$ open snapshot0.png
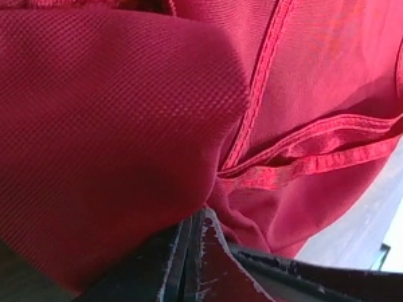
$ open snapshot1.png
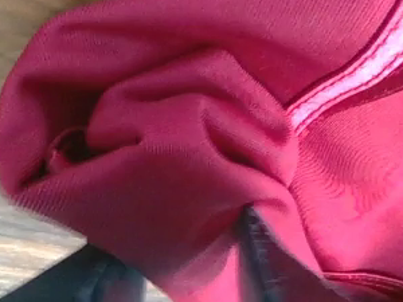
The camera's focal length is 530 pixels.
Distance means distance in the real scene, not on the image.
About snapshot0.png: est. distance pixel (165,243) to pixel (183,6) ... 5.6 centimetres
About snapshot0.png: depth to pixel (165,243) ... 11.1 centimetres
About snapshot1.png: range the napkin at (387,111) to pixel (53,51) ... 8.7 centimetres
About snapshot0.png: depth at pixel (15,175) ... 9.4 centimetres
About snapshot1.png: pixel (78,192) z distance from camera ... 10.6 centimetres
